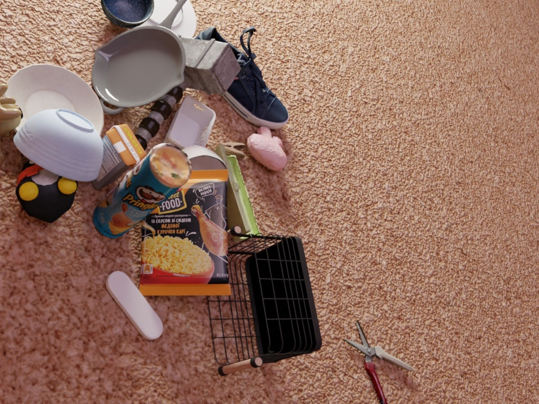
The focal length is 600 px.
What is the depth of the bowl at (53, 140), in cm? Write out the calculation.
Edge pixels: (14, 144), (102, 144)
Real span ≈ 14.4 cm
Span in pixels = 102 - 14 = 88 px
Depth = focal length × real span / span in pixels = 600 × 14.4 / 88 = 98.2 cm
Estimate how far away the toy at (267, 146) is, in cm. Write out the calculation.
Edge pixels: (252, 134), (284, 167)
Real span ≈ 10.5 cm
Span in pixels = √((284 - 252)² + (167 - 134)²) = 46 px
Depth = focal length × real span / span in pixels = 600 × 10.5 / 46 = 137.0 cm
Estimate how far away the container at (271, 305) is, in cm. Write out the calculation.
Edge pixels: (258, 235), (258, 367)
Real span ≈ 23.7 cm
Span in pixels = 367 - 235 = 132 px
Depth = focal length × real span / span in pixels = 600 × 23.7 / 132 = 107.7 cm
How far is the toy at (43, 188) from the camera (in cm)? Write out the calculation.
Edge pixels: (16, 181), (72, 204)
Real span ≈ 10.0 cm
Span in pixels = √((72 - 16)² + (204 - 181)²) = 61 px
Depth = focal length × real span / span in pixels = 600 × 10.0 / 61 = 98.4 cm
